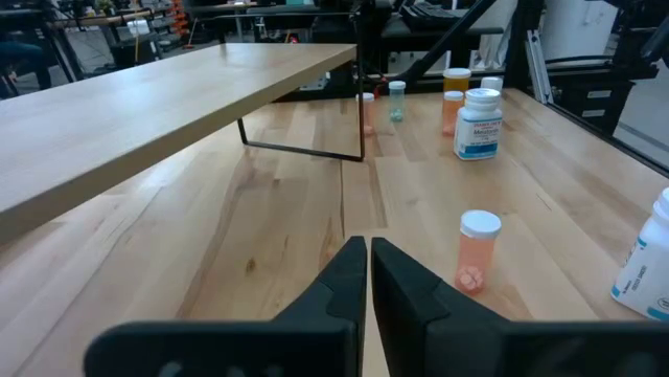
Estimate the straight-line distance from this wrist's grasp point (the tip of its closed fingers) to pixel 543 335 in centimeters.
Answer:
7.5

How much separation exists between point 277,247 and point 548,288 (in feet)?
0.848

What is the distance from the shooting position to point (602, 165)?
0.452 metres

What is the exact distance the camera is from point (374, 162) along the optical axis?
0.498m

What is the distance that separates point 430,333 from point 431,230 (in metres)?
0.324

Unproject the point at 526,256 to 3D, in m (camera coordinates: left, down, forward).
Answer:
(-0.183, 0.062, 0.326)

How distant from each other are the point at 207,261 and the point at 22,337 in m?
0.156

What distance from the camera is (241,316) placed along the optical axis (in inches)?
11.40

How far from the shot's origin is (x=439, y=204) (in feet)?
1.334

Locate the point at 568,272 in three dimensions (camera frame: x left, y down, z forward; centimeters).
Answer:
(-21.0, 7.4, 30.5)

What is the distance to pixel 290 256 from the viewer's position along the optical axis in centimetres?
35.0

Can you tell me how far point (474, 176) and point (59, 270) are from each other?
1.623ft

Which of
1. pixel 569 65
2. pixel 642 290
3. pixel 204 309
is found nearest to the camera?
pixel 642 290

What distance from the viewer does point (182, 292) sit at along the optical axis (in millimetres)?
317

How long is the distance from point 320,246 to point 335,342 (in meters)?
0.326

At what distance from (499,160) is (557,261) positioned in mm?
197

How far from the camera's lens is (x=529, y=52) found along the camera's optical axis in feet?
2.237

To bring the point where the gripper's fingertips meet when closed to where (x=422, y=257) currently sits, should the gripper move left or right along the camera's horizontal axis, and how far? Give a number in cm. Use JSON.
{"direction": "right", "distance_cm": 7.5}

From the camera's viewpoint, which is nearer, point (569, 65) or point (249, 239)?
point (249, 239)

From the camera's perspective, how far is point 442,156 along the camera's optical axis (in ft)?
1.637

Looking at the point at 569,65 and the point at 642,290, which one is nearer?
the point at 642,290

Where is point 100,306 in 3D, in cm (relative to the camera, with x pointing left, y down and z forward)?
(21.8, 10.5, 30.8)

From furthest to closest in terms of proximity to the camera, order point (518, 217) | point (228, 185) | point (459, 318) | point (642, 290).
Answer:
point (228, 185)
point (518, 217)
point (642, 290)
point (459, 318)

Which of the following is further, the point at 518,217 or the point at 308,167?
the point at 308,167

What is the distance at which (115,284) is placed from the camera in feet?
1.085

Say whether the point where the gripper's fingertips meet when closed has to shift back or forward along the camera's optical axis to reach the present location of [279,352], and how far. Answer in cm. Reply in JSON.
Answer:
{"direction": "back", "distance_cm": 7.4}

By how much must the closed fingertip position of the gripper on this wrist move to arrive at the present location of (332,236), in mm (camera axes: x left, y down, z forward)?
(15, 30, 262)
